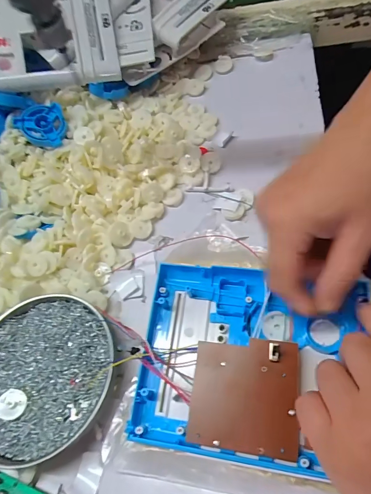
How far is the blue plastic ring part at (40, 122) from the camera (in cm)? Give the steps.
Opposite edges: (13, 124), (67, 125)
True size ≈ 6.0 cm
Size in pixels = √((67 − 13)² + (125 − 124)²) = 54 px
Focal length ≈ 340 px
Distance = focal length × true size ÷ size in pixels = 340 × 6.0 ÷ 54 = 37.8 cm
